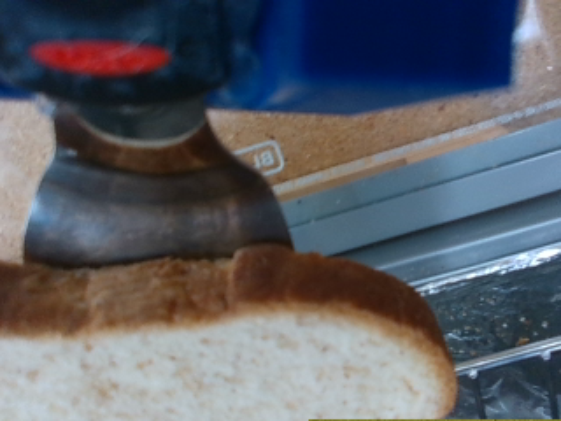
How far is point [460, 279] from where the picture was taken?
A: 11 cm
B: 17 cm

B

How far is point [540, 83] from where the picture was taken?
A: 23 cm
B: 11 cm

A

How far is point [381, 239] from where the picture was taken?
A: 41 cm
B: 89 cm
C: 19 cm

C

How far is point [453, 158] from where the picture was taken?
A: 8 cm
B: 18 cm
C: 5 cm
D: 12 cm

B

